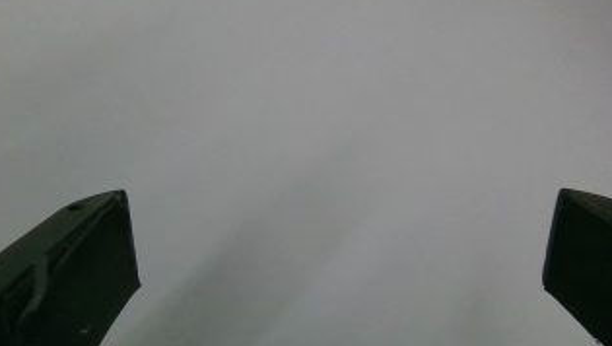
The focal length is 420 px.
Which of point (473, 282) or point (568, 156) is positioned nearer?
point (473, 282)

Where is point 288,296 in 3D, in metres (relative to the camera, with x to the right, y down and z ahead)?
(-0.006, 0.042, 0.144)

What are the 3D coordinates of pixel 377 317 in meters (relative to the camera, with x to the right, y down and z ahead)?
(0.025, 0.051, 0.148)

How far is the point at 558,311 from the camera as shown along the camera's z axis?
0.540ft

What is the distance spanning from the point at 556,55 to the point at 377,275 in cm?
16.7

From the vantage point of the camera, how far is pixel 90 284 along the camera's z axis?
7.1cm

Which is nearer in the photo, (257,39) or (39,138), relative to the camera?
(39,138)

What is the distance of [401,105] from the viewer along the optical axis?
191 mm

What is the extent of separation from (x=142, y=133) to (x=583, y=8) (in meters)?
0.260

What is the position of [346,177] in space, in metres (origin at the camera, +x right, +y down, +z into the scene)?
(0.016, 0.002, 0.169)

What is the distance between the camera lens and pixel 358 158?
174 millimetres

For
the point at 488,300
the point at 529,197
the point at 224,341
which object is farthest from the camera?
the point at 529,197

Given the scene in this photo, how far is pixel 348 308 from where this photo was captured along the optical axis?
14.7 cm

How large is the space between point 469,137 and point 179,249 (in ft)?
0.439

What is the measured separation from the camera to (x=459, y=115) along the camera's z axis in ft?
0.643

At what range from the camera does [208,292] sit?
139 millimetres

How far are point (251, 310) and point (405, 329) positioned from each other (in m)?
0.054

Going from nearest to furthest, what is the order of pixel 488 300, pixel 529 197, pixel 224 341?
pixel 224 341, pixel 488 300, pixel 529 197

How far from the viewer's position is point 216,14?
0.625 ft

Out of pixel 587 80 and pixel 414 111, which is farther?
pixel 587 80

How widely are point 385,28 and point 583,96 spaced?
4.34 inches

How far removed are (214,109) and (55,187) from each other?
0.064 meters

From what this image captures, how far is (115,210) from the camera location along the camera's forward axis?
0.260 feet
